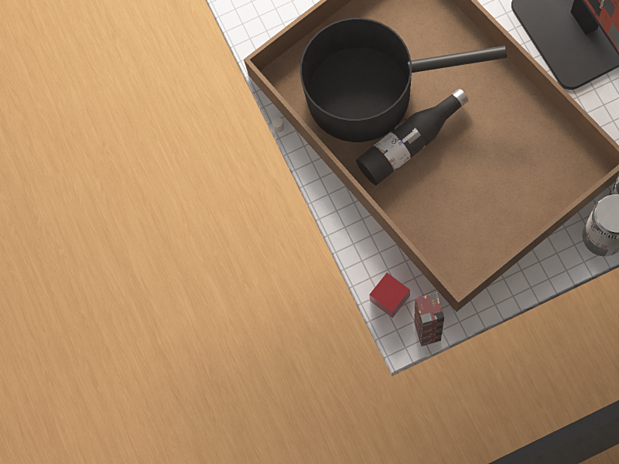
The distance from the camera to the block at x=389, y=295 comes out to seven feet.
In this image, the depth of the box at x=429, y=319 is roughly six feet.
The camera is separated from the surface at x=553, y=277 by seven feet.
